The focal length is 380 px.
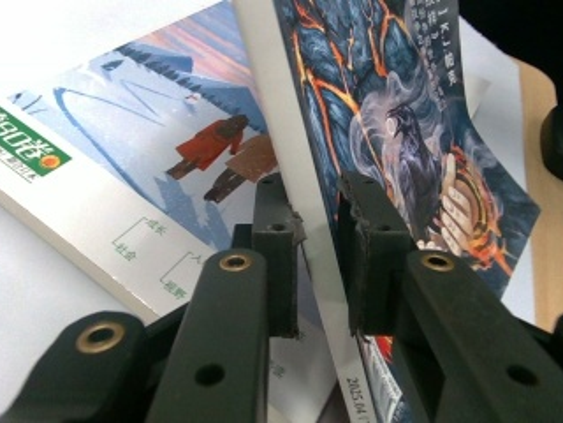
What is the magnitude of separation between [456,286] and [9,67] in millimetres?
239

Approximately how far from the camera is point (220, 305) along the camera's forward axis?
0.064 m

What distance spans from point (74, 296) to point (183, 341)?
0.109m

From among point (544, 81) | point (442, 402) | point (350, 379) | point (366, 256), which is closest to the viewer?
point (442, 402)

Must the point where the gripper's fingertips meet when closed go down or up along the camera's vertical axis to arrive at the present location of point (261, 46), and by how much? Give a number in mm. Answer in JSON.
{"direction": "up", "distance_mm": 36}

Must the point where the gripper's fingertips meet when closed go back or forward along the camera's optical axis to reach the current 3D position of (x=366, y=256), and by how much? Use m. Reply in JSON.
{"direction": "back", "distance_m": 0.030}

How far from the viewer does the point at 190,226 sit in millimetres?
153

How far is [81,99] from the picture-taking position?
0.587 ft

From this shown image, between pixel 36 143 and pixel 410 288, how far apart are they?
15.9cm

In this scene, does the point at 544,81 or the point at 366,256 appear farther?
the point at 544,81

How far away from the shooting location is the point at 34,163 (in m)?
0.153

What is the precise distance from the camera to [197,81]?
0.205m

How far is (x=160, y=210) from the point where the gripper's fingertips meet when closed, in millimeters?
74

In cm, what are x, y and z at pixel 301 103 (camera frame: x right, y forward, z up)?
(0.5, 8.4, 2.4)

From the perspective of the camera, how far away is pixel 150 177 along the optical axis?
0.162 meters

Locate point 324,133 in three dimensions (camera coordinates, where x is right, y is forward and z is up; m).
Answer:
(0.012, 0.108, 0.022)

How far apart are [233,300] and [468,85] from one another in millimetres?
261

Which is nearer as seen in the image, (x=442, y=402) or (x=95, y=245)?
(x=442, y=402)

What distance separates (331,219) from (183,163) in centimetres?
9.8

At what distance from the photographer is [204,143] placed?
18.0 cm

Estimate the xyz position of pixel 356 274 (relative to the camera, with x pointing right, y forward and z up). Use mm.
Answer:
(17, 87, -14)

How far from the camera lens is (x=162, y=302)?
0.435 ft

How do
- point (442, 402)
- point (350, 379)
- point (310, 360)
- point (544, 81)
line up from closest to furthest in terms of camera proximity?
point (442, 402)
point (350, 379)
point (310, 360)
point (544, 81)

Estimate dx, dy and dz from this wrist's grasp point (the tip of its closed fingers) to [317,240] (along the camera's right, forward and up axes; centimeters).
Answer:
(-0.3, -1.9, -0.5)

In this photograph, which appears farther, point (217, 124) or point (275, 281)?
point (217, 124)

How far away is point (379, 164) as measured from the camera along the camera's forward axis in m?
0.155
